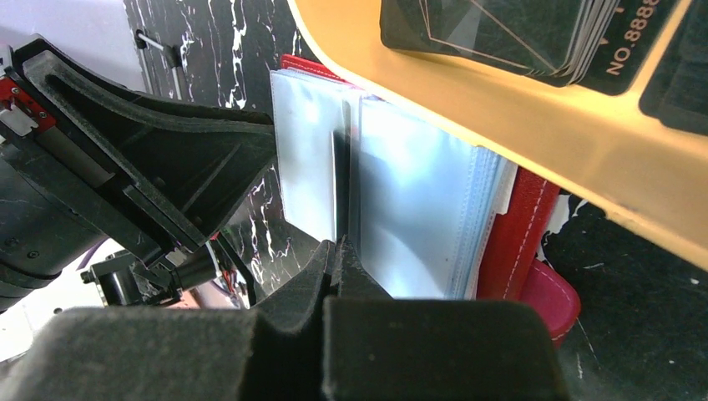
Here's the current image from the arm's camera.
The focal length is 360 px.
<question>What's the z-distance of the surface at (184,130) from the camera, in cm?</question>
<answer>16.4 cm</answer>
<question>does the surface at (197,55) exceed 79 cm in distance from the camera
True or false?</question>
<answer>False</answer>
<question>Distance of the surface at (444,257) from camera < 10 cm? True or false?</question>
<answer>False</answer>
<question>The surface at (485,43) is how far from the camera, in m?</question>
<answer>0.083 m</answer>
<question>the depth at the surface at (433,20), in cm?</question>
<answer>9.2 cm</answer>
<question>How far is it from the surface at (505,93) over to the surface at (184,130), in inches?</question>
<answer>5.4 in</answer>
